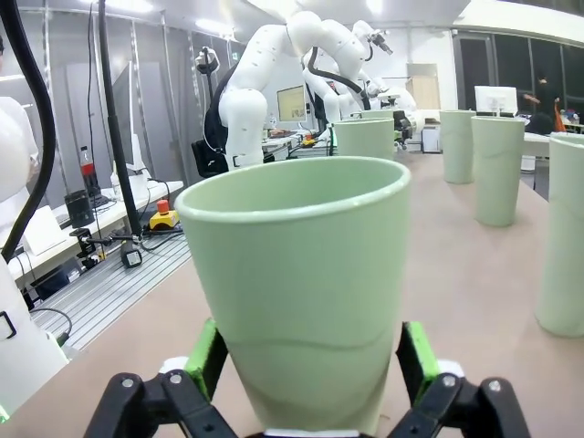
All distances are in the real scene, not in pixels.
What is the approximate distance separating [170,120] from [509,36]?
18.618 ft

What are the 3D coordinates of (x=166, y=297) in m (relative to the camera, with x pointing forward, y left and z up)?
(0.374, 0.150, -0.078)

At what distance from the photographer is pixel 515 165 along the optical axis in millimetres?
390

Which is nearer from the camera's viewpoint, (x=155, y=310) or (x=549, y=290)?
(x=549, y=290)

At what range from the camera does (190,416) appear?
0.252 feet

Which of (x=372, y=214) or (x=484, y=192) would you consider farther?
(x=484, y=192)

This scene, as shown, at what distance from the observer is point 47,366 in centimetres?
34.2

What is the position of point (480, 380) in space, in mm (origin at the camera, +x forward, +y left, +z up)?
(197, -141, -109)

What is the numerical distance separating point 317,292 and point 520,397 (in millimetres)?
204

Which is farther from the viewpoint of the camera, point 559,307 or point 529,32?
point 529,32

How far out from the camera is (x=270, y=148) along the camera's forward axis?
251.4cm

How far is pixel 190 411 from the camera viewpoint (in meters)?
0.078

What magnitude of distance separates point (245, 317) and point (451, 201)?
1.910 ft

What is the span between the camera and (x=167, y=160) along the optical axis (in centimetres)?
391.7

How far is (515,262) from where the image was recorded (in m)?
0.337

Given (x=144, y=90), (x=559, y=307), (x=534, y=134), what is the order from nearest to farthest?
(x=559, y=307) → (x=534, y=134) → (x=144, y=90)

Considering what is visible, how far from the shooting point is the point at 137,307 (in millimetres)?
362

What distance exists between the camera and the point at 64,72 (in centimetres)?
262.6

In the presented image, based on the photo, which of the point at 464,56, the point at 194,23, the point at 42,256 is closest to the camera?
the point at 42,256

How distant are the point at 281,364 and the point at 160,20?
178.50 inches

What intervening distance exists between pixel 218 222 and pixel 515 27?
248.85 inches

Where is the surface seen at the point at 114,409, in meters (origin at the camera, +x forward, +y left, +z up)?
(0.074, 0.050, -0.050)

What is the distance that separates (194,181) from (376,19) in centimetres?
392.3
